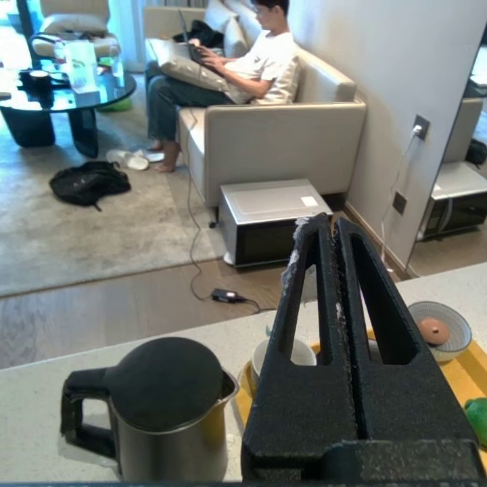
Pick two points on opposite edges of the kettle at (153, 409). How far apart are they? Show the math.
True size ≈ 16.9 cm
Endpoints: (61, 409), (223, 409)
Size in pixels = 223 − 61 = 162 px
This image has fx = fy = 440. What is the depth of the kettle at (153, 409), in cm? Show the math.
Distance = focal length × true size / size in pixels = 440 × 16.9 / 162 = 45.9 cm
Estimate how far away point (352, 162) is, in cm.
248.2
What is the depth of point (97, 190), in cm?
250.6
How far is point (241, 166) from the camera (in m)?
2.215
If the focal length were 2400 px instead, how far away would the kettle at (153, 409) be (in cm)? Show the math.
Distance = focal length × true size / size in pixels = 2400 × 16.9 / 162 = 250.4 cm
